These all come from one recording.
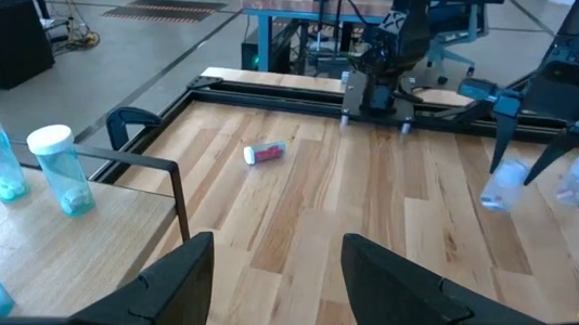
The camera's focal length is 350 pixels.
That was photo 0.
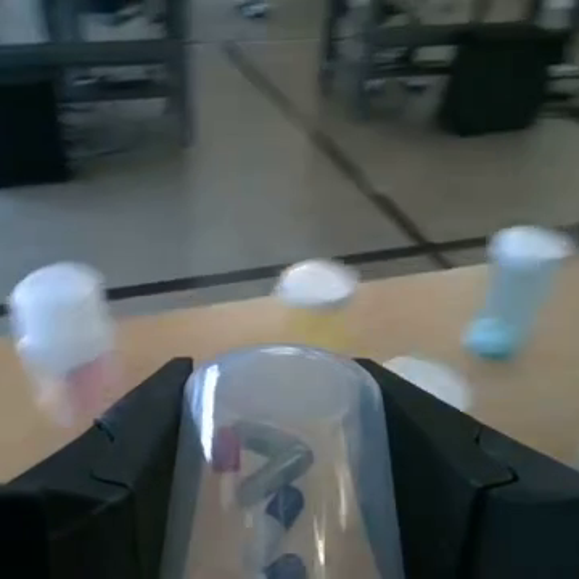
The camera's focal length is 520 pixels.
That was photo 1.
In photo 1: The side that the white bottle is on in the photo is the left.
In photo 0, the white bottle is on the right.
